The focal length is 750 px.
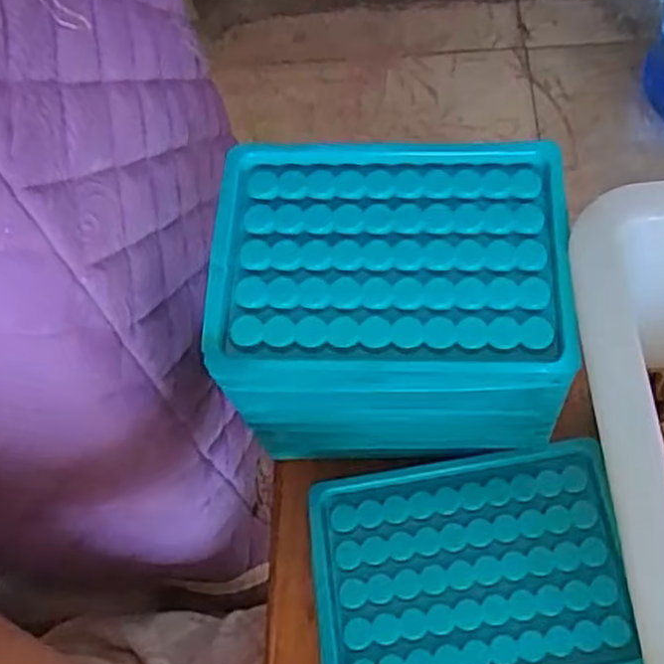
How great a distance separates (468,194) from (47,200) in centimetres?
14.8

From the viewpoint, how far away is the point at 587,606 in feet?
1.012

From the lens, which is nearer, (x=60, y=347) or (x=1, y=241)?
(x=1, y=241)

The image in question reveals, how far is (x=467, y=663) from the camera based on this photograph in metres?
0.307

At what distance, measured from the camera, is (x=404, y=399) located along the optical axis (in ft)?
0.936

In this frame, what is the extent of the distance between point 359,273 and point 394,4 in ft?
3.456

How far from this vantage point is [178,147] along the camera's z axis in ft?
1.131

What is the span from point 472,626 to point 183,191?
0.231 m

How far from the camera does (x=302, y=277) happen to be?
27.9 cm

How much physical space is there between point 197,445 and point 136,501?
3.8cm

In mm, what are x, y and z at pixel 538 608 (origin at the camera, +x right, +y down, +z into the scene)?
(86, 115, 311)

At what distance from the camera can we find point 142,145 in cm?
30.5

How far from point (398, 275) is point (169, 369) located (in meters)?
0.120

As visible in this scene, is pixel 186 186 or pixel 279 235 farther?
pixel 186 186

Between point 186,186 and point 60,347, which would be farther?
point 186,186

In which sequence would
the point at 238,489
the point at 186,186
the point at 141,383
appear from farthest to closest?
the point at 238,489 > the point at 186,186 > the point at 141,383

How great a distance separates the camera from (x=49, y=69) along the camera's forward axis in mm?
238

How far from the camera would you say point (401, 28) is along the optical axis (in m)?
1.173

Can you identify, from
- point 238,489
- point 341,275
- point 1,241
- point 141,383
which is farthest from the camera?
point 238,489

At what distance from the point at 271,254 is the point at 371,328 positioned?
4.8 cm

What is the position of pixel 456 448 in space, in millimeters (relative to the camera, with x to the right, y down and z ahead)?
(56, 52, 336)

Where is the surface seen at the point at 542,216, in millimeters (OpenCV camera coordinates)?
(80, -44, 277)

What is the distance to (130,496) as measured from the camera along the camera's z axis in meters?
0.358
